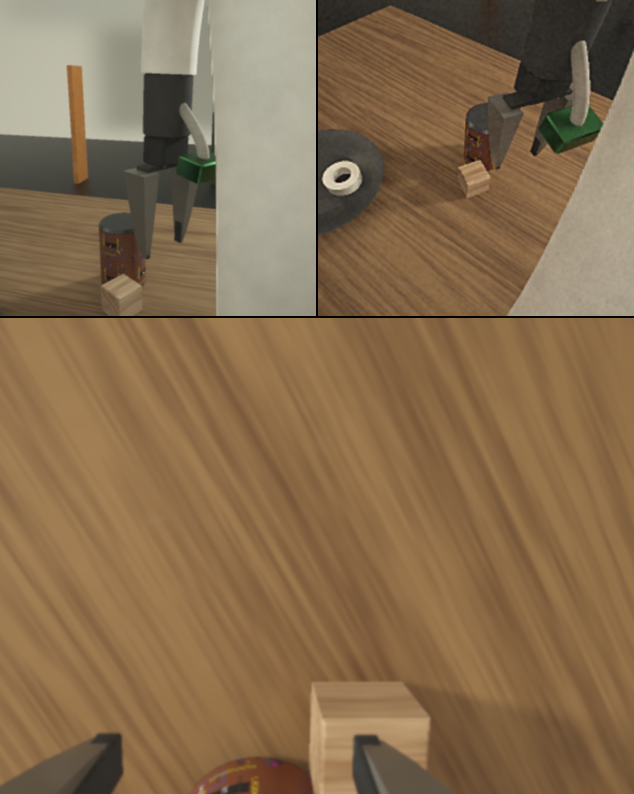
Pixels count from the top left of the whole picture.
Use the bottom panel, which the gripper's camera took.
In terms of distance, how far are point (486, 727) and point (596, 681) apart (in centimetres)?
5.6

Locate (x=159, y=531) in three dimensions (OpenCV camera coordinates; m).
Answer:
(-0.069, -0.010, 0.209)

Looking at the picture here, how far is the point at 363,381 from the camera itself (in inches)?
8.38

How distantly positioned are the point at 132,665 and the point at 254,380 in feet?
0.44

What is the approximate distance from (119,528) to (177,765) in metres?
0.11

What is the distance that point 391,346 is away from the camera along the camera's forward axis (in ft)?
0.70

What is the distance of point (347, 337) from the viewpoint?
0.690 feet

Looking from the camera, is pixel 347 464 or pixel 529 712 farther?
pixel 529 712

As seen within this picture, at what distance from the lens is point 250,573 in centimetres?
21.5

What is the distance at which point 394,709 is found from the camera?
0.19 meters

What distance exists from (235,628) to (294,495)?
65mm

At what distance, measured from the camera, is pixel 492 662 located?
9.11 inches

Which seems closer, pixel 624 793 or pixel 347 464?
pixel 347 464

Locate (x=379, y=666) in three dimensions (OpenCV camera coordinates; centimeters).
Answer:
(2.8, 5.1, 22.6)

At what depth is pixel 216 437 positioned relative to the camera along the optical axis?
208 millimetres

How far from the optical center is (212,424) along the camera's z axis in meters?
0.21
